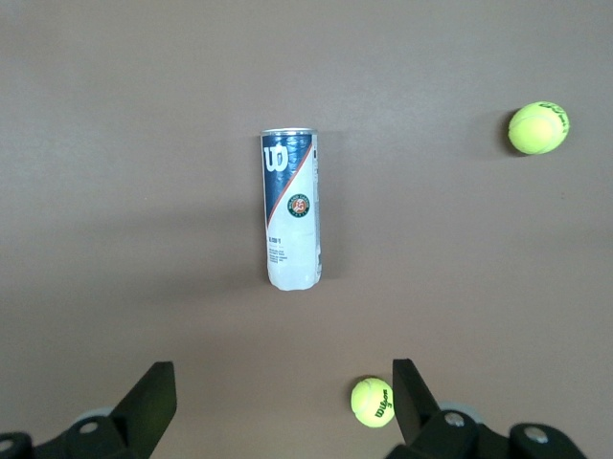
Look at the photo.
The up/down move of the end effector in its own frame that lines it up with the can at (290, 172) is 97 millimetres up.
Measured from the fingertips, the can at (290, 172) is 319 millimetres away.
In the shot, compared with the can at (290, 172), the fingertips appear lower.
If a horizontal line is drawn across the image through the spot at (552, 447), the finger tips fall above it.
